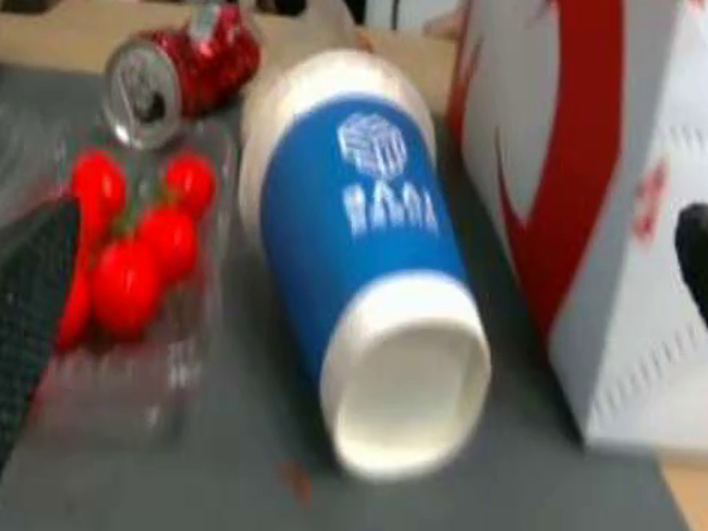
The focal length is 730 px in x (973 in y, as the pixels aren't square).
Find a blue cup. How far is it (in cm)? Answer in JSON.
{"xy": [343, 205], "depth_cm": 26.2}
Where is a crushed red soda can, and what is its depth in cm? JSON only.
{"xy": [169, 75], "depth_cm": 45.6}
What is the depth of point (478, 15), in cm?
41.1
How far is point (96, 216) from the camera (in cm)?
34.2
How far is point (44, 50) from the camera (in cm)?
62.7
